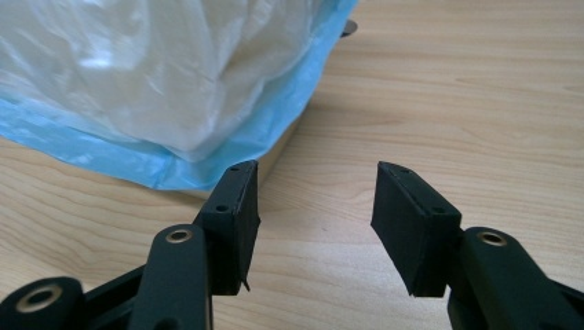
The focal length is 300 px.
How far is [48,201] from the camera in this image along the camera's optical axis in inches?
9.27

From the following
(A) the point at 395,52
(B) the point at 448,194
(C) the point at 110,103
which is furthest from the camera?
(A) the point at 395,52

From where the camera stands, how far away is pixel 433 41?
30.0 centimetres

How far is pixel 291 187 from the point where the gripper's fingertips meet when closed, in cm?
9.8

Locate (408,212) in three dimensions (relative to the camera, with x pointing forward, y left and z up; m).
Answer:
(0.078, -0.031, -0.013)

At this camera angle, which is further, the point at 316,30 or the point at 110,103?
the point at 316,30

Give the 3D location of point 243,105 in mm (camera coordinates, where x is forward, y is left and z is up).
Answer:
(138, 22, 27)

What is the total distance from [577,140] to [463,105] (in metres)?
0.073

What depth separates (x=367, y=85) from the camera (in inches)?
10.62

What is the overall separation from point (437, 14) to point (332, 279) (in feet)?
1.054

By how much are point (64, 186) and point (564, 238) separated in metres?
0.345

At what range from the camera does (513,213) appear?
17.3 centimetres

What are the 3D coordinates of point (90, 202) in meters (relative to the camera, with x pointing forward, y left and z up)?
(0.228, 0.154, -0.029)

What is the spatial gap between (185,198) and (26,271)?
111 millimetres

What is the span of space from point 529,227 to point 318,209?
0.119m

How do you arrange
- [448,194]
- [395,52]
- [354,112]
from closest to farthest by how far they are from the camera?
[448,194] < [354,112] < [395,52]

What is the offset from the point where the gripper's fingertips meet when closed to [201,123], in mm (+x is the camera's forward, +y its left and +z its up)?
(8, 45, 23)

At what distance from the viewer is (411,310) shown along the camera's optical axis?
0.149 m

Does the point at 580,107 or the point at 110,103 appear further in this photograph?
the point at 580,107

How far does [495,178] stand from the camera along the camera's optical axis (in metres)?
0.190

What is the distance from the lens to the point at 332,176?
8.26 inches

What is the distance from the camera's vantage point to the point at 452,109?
0.771 feet

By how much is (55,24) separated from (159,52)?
0.039m

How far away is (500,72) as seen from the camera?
25.5 centimetres

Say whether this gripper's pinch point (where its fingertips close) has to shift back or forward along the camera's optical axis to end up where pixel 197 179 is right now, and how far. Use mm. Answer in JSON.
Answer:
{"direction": "forward", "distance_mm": 18}

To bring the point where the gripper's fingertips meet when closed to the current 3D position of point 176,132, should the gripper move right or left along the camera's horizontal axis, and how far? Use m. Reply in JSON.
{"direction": "left", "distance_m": 0.054}

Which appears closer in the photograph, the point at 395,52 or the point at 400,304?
the point at 400,304
